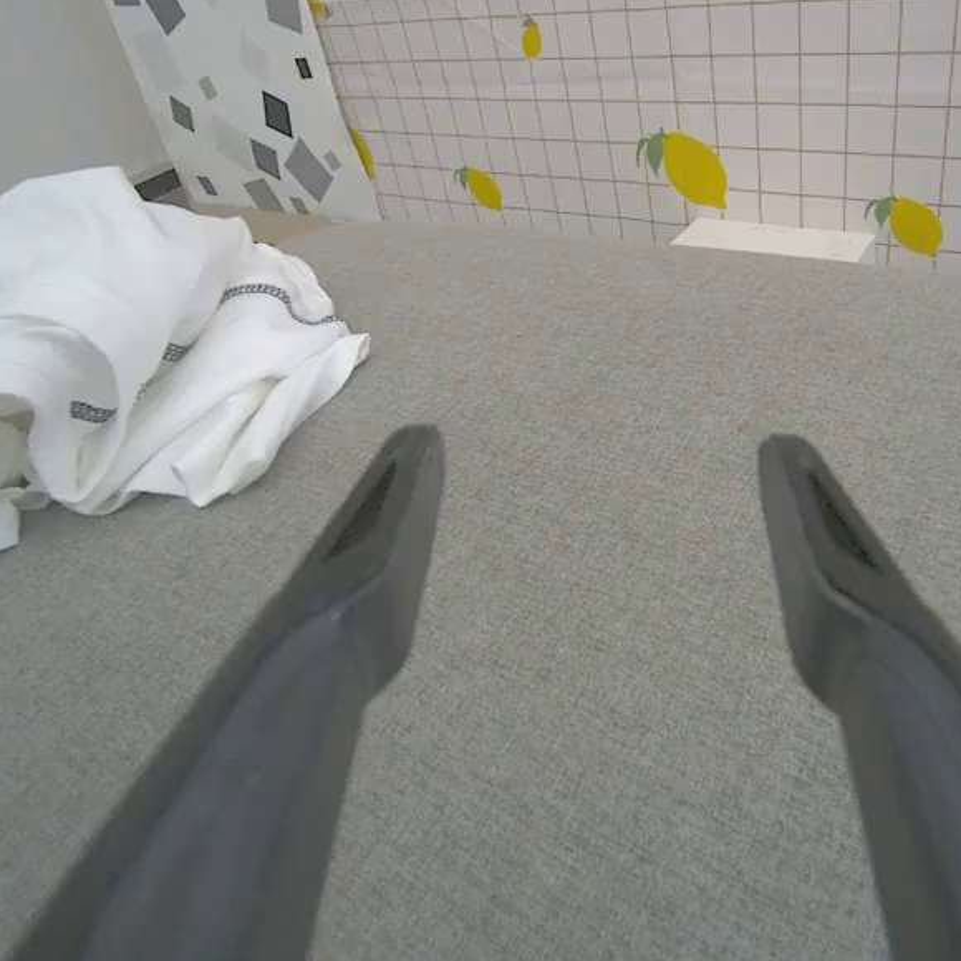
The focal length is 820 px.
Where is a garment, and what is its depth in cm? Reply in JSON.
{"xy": [116, 345], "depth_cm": 29.1}
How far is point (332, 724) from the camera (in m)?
0.07
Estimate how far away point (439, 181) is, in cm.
122.5
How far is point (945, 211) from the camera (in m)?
0.84
